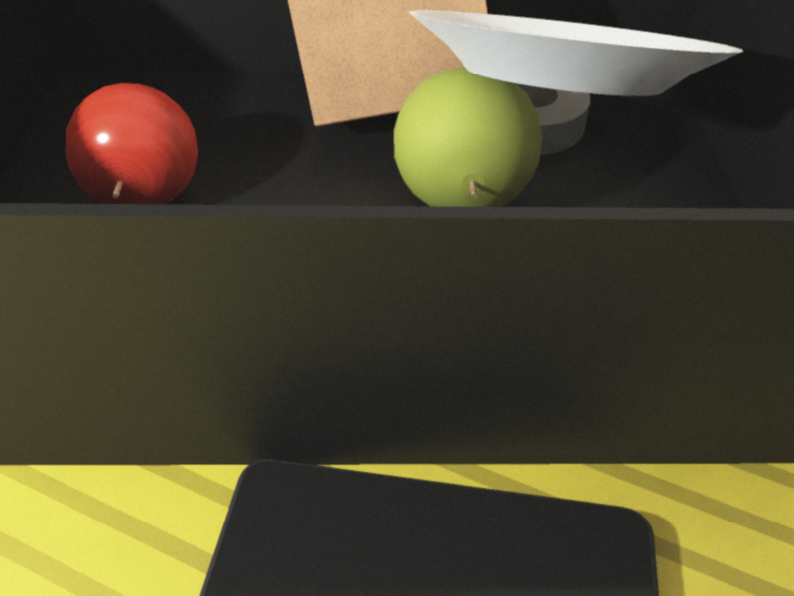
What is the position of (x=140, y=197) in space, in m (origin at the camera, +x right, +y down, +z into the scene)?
(-0.122, -0.048, 0.408)

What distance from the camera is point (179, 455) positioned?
1.059ft

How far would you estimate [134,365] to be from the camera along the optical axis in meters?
0.288

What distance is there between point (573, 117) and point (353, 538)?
27.7 cm

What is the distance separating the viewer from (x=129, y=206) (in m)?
0.248

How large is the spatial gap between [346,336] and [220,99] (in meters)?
0.282

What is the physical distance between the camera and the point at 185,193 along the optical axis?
446mm

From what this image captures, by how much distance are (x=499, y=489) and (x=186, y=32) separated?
34.7 centimetres

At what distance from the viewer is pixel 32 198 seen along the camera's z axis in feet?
1.442

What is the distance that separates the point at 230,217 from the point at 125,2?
12.63 inches

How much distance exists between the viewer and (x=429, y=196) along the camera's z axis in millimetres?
411

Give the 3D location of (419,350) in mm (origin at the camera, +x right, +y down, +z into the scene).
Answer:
(7, 17, 285)

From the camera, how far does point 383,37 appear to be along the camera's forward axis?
44.2 cm

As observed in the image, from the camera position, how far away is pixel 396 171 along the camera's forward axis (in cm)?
46.5

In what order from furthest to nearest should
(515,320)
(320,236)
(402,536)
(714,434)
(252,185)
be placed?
1. (252,185)
2. (714,434)
3. (402,536)
4. (515,320)
5. (320,236)

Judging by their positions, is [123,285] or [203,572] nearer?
[123,285]

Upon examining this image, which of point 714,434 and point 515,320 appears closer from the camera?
point 515,320
